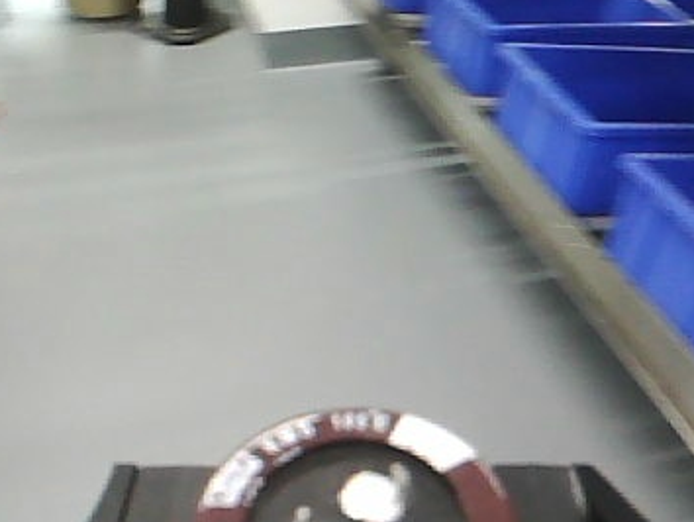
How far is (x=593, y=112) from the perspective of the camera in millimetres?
1898

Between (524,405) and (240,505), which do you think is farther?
(524,405)

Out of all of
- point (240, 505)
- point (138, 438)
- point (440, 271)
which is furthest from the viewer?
point (440, 271)

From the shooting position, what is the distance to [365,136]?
257.9 centimetres

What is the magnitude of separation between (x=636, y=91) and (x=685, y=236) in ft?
1.92

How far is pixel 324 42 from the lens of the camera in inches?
113.84

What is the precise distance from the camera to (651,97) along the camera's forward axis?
5.928ft

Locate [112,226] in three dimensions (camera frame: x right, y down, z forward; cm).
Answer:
(-53.1, -7.8, 221.1)

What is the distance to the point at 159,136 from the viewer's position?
2597 millimetres

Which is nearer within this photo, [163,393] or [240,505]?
[240,505]

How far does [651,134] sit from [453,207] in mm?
817

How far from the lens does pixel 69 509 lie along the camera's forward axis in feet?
5.00

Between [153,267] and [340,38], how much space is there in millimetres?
1132

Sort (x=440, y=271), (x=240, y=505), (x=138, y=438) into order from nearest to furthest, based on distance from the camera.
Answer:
(x=240, y=505), (x=138, y=438), (x=440, y=271)

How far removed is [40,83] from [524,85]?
5.673ft

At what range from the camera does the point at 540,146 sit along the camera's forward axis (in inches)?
66.46

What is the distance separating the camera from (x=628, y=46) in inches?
71.87

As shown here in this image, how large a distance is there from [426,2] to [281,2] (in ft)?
2.09

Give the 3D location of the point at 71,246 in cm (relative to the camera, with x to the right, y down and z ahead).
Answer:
(-60.4, -3.3, 214.0)

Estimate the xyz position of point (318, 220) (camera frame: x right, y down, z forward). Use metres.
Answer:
(-0.064, -0.093, 2.223)

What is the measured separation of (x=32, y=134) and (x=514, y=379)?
1.53 meters

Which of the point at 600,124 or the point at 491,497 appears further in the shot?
the point at 600,124

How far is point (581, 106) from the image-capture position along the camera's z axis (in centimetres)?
188.4
